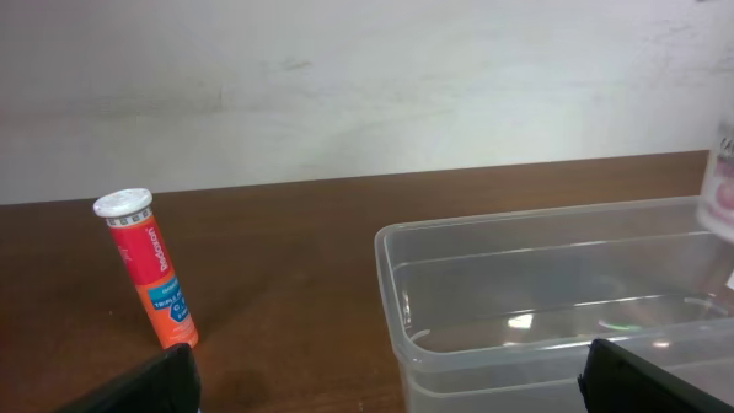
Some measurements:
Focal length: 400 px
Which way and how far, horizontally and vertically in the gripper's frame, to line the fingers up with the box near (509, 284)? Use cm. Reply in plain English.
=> The in-plane displacement from the gripper axis to the box near (509, 284) amounts to 9.8 cm right and 12.8 cm down.
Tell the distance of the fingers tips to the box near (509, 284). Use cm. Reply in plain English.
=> The distance separating the box near (509, 284) from the fingertips is 26.9 cm.
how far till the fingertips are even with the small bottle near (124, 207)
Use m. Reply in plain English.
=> The fingertips would draw even with the small bottle near (124, 207) after a forward move of 0.162 m.
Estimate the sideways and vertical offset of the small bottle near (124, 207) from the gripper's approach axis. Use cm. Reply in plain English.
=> The in-plane displacement from the gripper axis to the small bottle near (124, 207) amounts to 17.5 cm left and 3.1 cm down.
